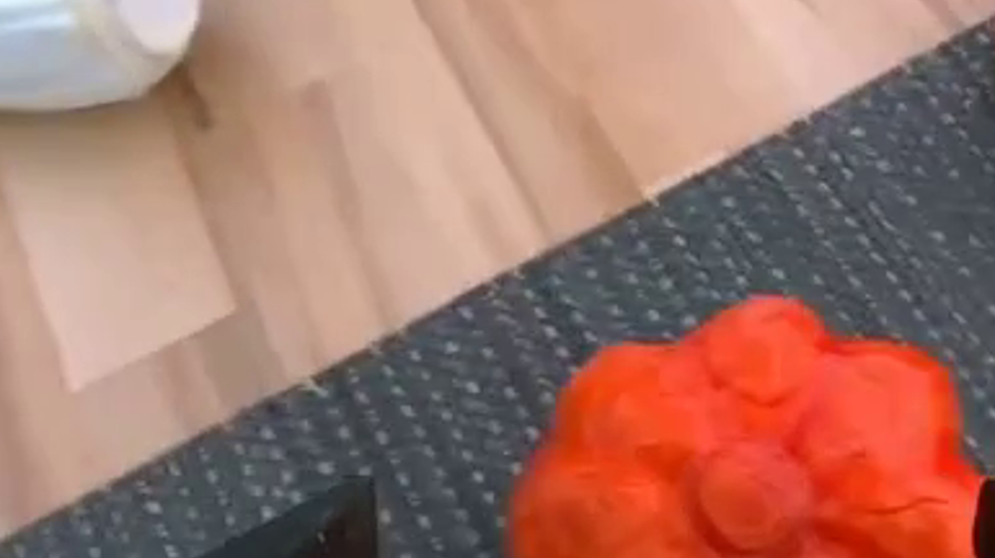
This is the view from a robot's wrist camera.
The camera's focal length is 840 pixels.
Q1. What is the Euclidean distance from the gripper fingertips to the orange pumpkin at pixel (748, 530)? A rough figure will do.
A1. 0.01 m

